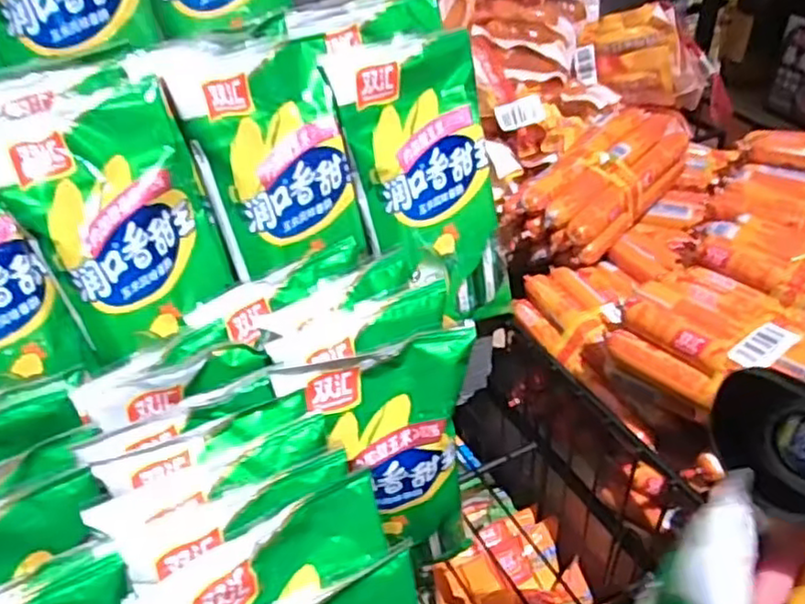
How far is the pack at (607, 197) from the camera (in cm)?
55.2
